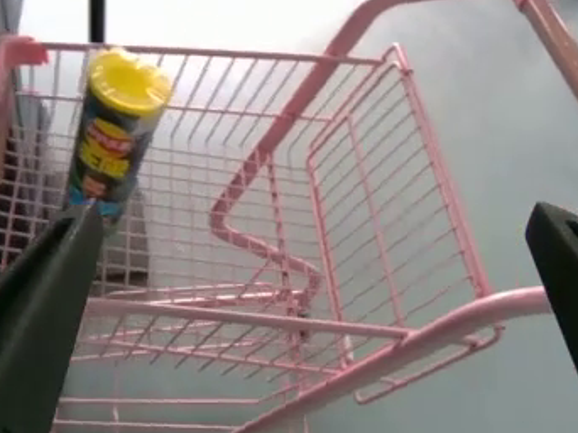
Find the true width of the yellow lid at 127,80. Reply in plain English.
The width across the yellow lid at 127,80 works out to 67 mm.

